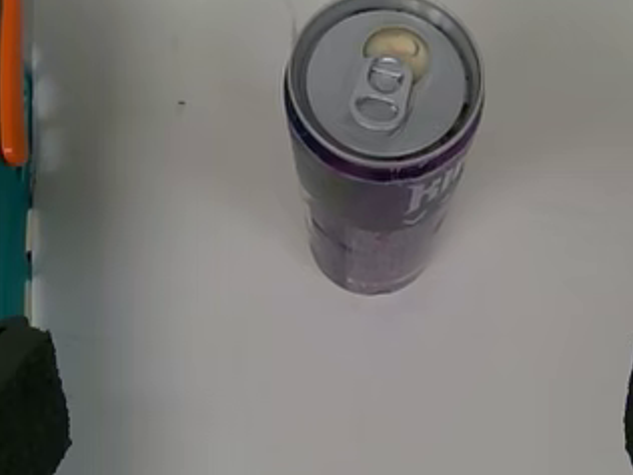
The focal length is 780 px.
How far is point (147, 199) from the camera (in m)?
0.36
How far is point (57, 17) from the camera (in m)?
0.38
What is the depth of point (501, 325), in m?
0.35
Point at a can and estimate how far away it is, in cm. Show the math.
Position in the image: (385, 93)
Opposite edges: (293, 142), (469, 142)
Apparent size = 469 − 293 = 176 px
True size ≈ 5.0 cm
Distance from the camera = focal length × true size / apparent size = 780 × 5.0 / 176 = 22.2 cm
